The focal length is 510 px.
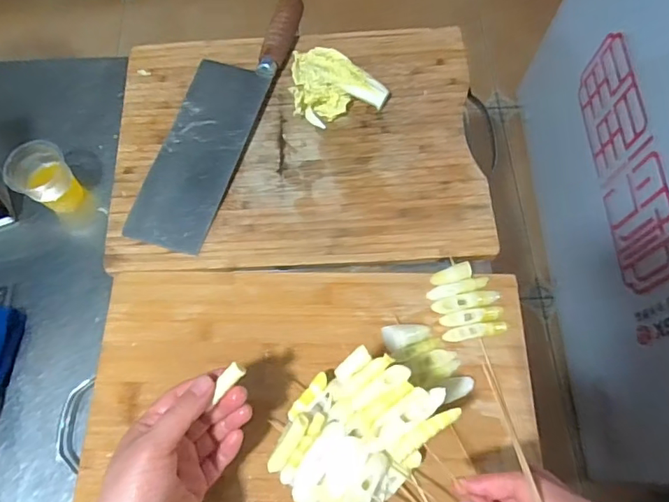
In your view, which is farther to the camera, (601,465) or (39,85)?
(601,465)

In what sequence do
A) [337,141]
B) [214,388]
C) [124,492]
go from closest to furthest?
[124,492], [214,388], [337,141]

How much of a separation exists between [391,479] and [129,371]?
25.2 cm

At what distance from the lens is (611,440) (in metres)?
1.102

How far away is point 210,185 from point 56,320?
0.217 meters

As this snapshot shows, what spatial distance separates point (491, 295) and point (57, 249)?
1.540 ft

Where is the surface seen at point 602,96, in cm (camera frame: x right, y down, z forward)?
(56.5, -32.7, 112.5)

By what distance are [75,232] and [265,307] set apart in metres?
0.252

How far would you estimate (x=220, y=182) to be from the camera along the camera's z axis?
54.4 cm

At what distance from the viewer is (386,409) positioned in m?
0.368

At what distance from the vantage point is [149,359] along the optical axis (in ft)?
1.546

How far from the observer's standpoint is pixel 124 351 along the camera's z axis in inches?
18.64

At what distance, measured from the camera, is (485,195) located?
1.764ft

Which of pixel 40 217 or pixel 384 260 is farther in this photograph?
pixel 40 217

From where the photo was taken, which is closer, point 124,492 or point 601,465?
point 124,492

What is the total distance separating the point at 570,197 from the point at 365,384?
3.432 feet

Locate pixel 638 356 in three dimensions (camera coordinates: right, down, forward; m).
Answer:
(0.559, 0.195, 0.983)

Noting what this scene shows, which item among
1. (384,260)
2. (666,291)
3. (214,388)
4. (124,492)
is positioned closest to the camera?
(124,492)

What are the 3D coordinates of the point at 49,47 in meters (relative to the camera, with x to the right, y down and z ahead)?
(-1.089, -0.775, 1.887)

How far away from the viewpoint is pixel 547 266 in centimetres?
137.8

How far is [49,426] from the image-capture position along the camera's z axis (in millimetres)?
474

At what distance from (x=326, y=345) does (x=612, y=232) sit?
0.819 m

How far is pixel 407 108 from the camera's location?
589mm
